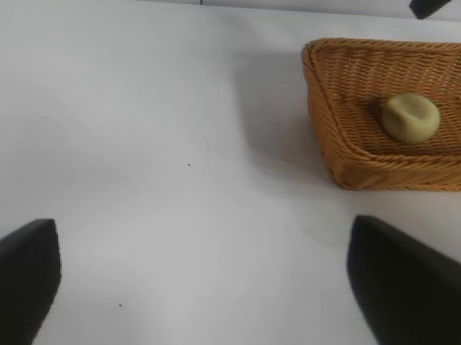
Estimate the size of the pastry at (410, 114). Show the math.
Actual size ≈ 6.2 cm
Endpoints: (410, 93), (410, 144)
Size in pixels = 144 − 93 = 51 px
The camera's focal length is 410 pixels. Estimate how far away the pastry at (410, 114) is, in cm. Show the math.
Depth = focal length × actual size / size in pixels = 410 × 6.2 / 51 = 49.8 cm
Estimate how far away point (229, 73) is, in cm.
56.5
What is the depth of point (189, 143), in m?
0.474
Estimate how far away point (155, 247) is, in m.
0.379
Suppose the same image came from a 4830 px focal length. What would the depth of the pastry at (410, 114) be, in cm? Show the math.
Depth = focal length × actual size / size in pixels = 4830 × 6.2 / 51 = 587.2 cm
